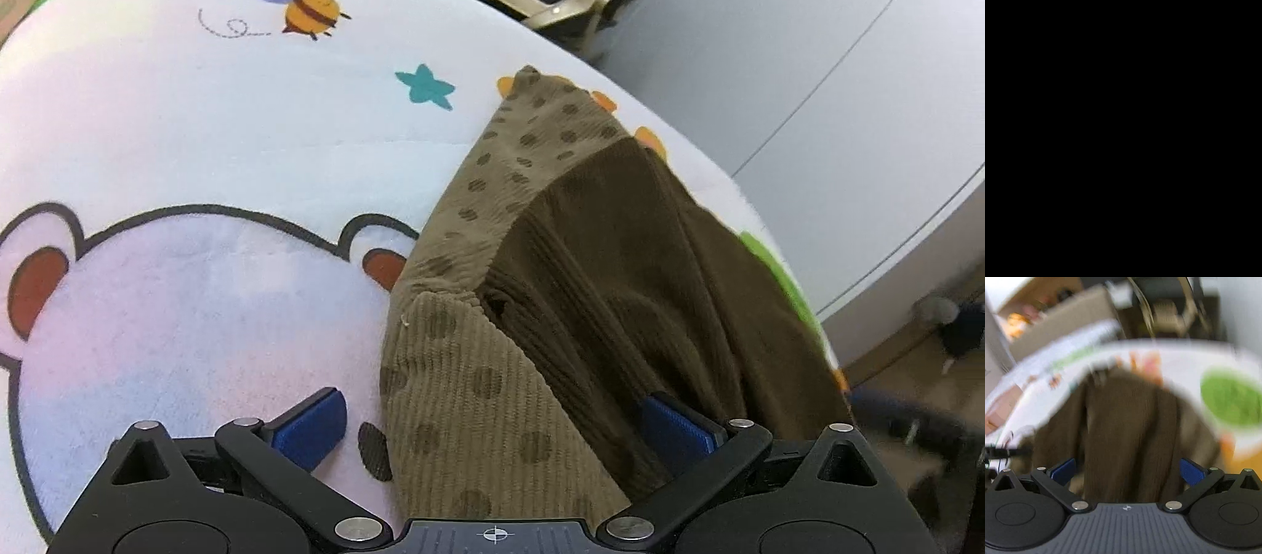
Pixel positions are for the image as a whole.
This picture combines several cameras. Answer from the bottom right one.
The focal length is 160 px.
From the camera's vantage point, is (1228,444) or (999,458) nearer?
(1228,444)

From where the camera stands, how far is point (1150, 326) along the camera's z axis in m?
1.087

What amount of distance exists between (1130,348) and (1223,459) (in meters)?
0.388

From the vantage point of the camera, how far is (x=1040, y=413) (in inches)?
15.78

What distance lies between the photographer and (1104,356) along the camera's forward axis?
0.471m

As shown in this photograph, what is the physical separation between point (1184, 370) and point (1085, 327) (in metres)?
1.267

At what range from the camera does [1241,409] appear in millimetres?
202

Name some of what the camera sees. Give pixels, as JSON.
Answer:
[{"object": "dark-brown cloth", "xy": [1125, 426]}]

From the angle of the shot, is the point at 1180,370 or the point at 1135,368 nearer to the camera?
the point at 1180,370

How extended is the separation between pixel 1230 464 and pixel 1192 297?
99.4 cm

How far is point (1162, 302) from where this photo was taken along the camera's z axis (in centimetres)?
91.6

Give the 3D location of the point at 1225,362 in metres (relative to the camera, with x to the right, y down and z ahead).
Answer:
(0.227, -0.120, 0.291)

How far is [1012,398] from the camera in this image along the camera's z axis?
0.563m

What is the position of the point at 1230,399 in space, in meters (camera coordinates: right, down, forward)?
(0.178, -0.029, 0.224)

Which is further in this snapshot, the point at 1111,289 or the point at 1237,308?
the point at 1111,289

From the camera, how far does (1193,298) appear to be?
0.693m

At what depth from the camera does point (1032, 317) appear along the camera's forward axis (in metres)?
1.644

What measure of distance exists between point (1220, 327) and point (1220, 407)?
1464 mm
